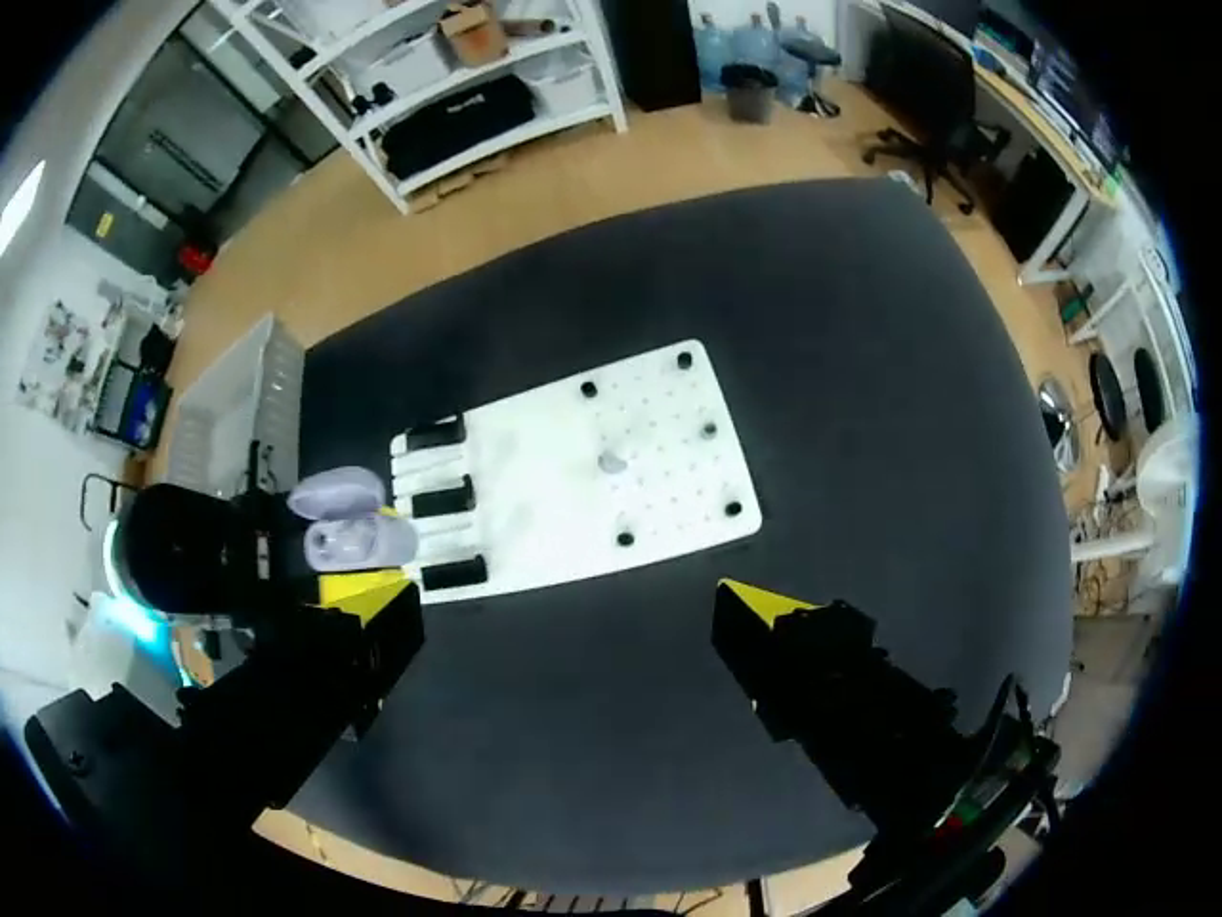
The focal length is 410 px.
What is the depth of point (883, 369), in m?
0.278
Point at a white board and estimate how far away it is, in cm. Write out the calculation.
Pixel: (548, 520)
Edge pixels: (538, 389), (594, 576)
Apparent span = √((594 − 538)² + (576 − 389)²) = 195 px
Physical span ≈ 15.9 cm
Distance from the camera = focal length × physical span / apparent span = 410 × 15.9 / 195 = 33.4 cm
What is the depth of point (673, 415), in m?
0.308
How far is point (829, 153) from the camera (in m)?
1.199
